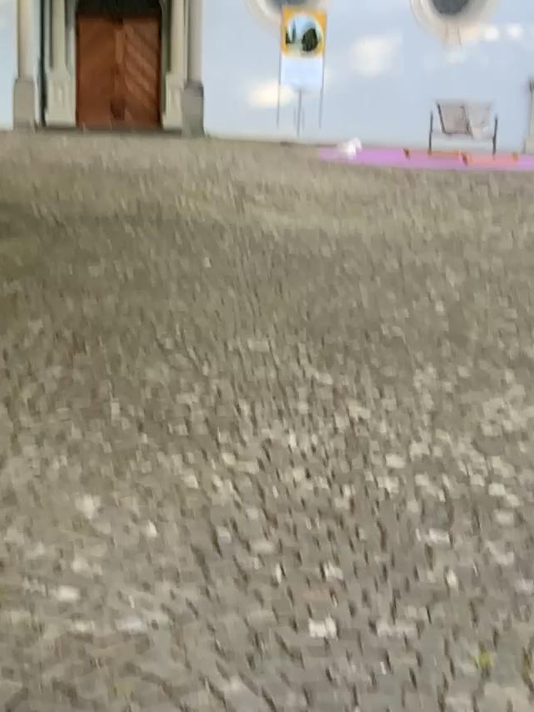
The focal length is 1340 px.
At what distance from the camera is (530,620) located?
3.39 meters

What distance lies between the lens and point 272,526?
13.4 feet

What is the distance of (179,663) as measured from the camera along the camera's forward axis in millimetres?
3076

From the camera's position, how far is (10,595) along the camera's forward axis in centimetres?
348

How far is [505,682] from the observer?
302 cm

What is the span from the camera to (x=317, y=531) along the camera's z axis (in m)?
4.05
